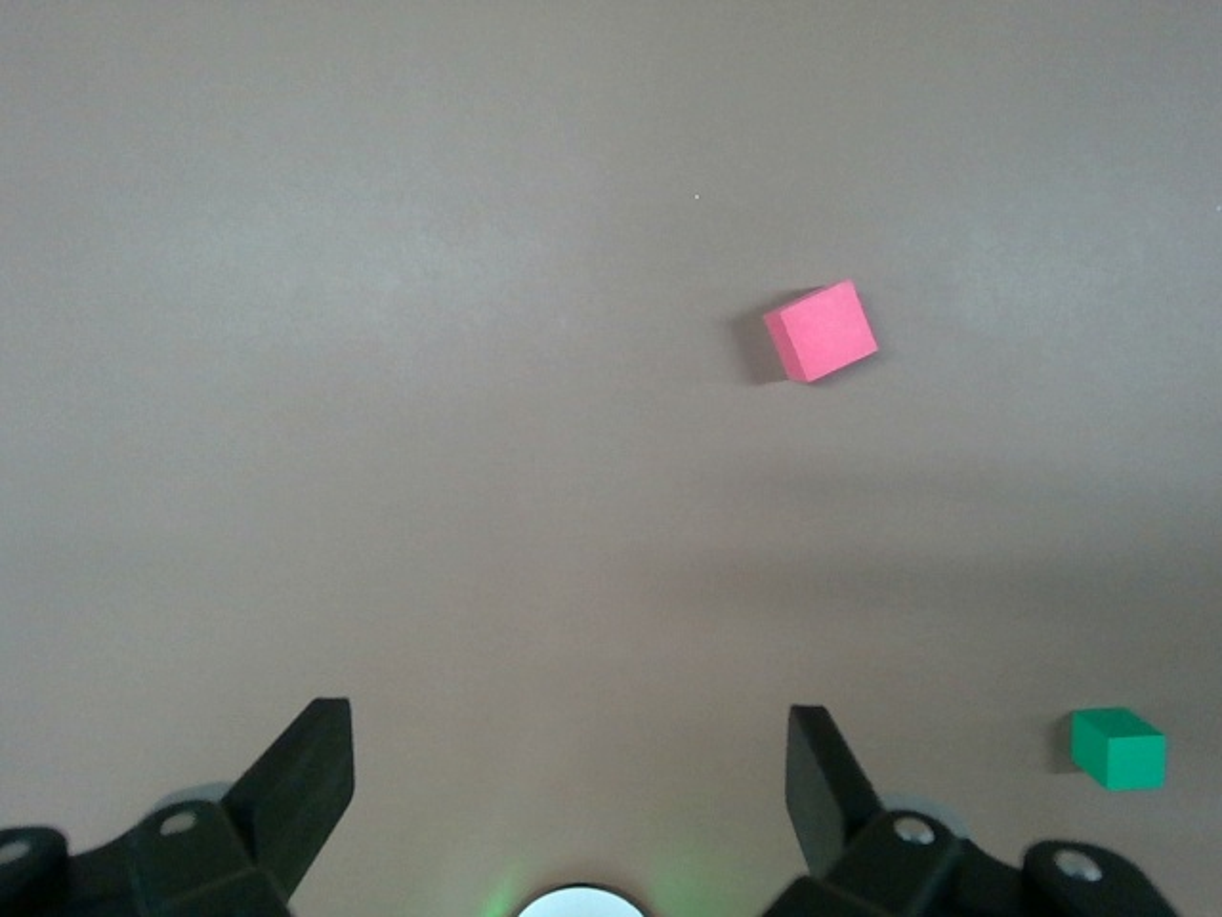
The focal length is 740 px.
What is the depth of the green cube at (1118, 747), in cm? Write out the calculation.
Physical size ≈ 6.8 cm
Edge pixels: (1118, 709), (1118, 789)
Apparent size = 789 - 709 = 80 px
Depth = focal length × physical size / apparent size = 740 × 6.8 / 80 = 62.9 cm
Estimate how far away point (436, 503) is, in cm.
64.5
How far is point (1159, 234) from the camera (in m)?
0.614
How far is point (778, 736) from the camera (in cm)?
67.9
